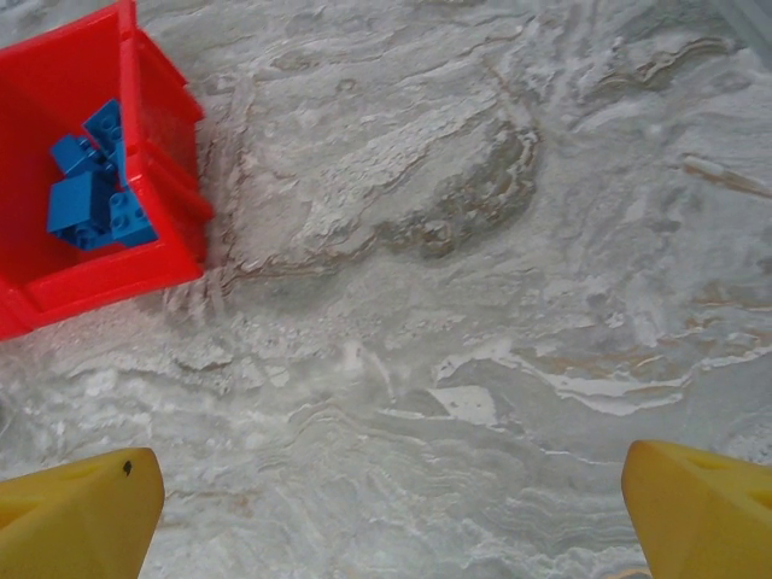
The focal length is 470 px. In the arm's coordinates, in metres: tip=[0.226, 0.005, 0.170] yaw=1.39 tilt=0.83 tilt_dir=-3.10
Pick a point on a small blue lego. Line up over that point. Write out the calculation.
Small blue lego: pixel (79, 204)
Spot straight below the gripper: (466, 466)
Error right in the picture ≈ -0.237 m
Error up in the picture ≈ 0.165 m
Picture right, in the arm's axes = (cos(yaw), sin(yaw)) = (cos(1.39), sin(1.39)) = (0.180, 0.984)
Picture up, in the arm's axes = (-sin(yaw), cos(yaw)) = (-0.984, 0.180)
Move = error right · picture right + error up · picture up = -0.237 · (0.180, 0.984) + 0.165 · (-0.984, 0.180) = (-0.205, -0.204) m
Target = tip + move = (0.226, 0.005) + (-0.205, -0.204) = (0.021, -0.199) m
Distance to move = √((-0.205)² + (-0.204)²) = 0.289 m
Lined up already (within 0.02 m)? 0.289 ≥ 0.02, so no
